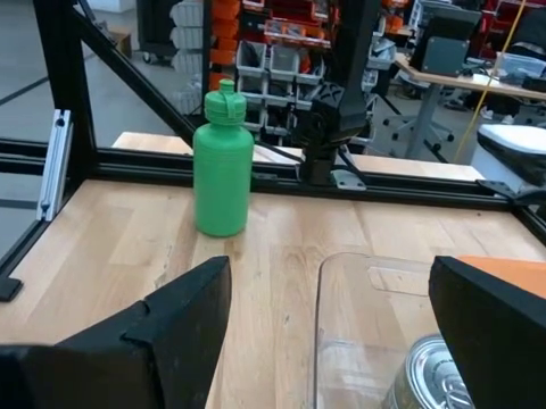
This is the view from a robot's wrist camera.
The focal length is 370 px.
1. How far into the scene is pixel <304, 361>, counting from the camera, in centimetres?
35cm, roughly.
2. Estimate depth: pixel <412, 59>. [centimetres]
About 207cm from the camera.
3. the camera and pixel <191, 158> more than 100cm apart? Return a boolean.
False
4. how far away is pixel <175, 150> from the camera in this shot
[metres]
Close to 0.68m.
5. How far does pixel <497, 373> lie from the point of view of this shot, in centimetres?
Somewhere near 7cm.
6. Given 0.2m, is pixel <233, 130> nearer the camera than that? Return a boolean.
False
